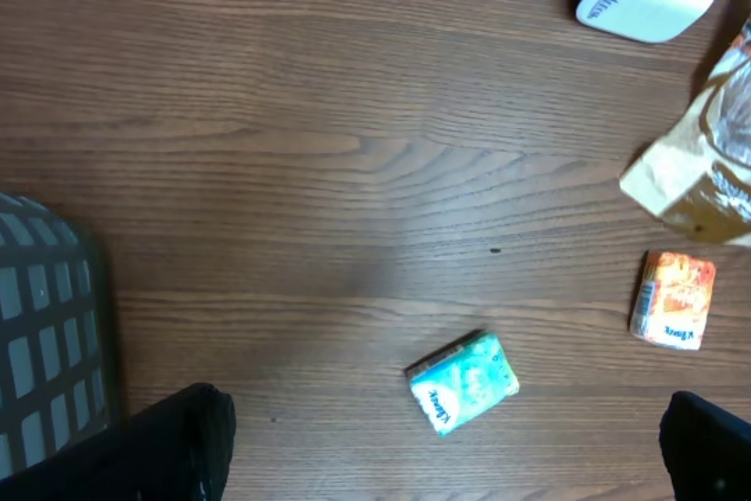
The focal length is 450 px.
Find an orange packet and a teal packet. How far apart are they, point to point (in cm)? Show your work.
Orange packet: pixel (671, 311), depth: about 36.8 cm
Teal packet: pixel (463, 380), depth: about 34.1 cm
Offset across the image: about 17.8 cm
Depth offset = 36.8 - 34.1 = 2.7 cm
Straight-line distance = sqrt(offset across the image^2 + depth offset^2) = sqrt(17.8^2 + 2.7^2) = 18.0 cm
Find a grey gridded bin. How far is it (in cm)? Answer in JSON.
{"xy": [56, 348], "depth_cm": 23.4}
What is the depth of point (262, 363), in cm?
34.3
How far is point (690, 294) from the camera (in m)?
0.368
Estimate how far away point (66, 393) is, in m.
0.238
